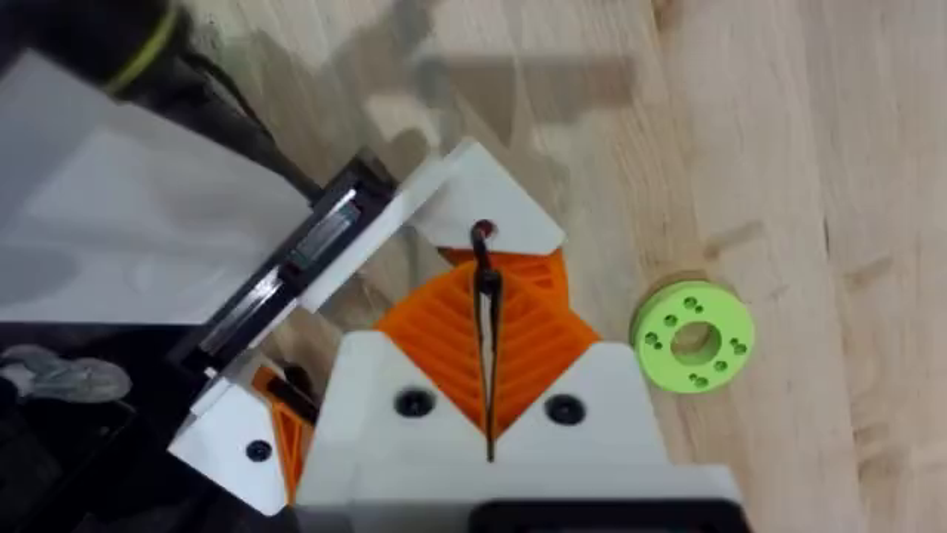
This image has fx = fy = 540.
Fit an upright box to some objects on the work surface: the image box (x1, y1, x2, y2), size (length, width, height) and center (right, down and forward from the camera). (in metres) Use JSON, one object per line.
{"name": "green round disc", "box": [630, 281, 755, 394], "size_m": [0.087, 0.082, 0.023], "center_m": [0.159, 0.050, 0.400]}

